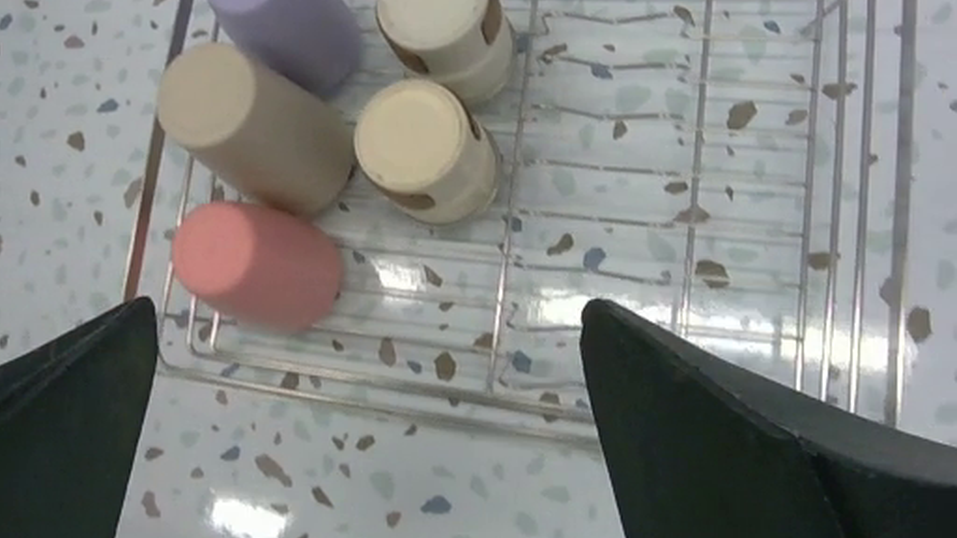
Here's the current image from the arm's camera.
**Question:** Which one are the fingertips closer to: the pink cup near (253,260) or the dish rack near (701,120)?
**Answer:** the pink cup

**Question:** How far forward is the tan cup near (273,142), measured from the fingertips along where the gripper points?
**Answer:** approximately 9 inches

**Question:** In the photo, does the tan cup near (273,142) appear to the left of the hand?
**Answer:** yes

